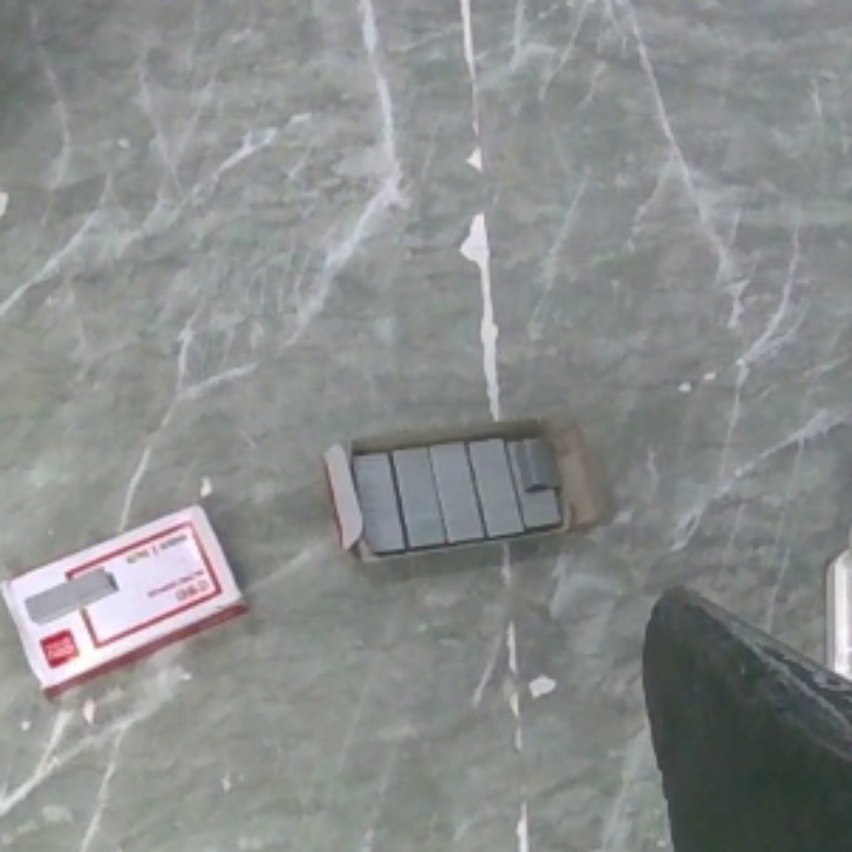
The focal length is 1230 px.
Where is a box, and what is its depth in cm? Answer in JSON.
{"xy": [137, 590], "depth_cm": 38.4}
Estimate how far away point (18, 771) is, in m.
0.378
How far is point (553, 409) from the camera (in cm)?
43.2
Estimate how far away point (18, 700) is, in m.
0.386
